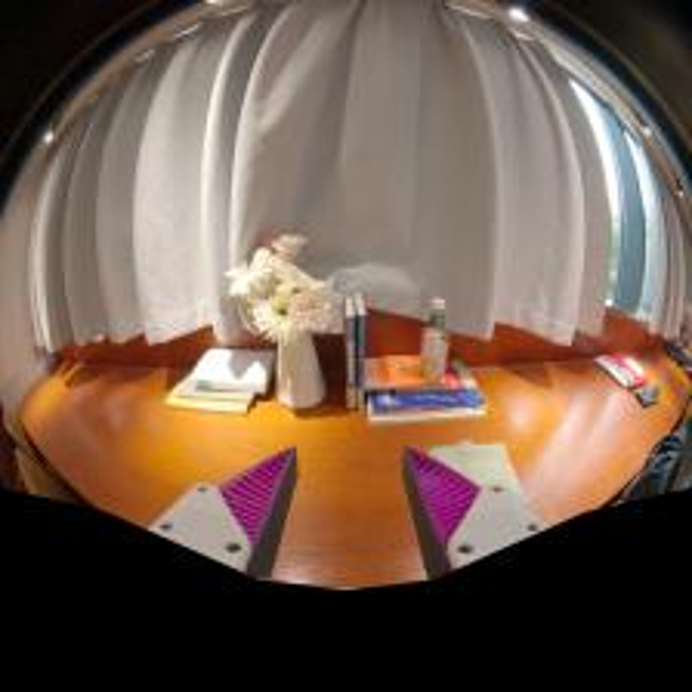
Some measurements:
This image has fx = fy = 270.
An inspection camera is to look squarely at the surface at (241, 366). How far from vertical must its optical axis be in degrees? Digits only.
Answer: 8
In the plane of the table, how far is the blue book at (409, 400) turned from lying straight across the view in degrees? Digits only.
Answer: 2
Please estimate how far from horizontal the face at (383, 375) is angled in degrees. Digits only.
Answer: 2
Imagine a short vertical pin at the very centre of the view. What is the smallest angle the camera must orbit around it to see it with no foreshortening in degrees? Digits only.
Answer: 26
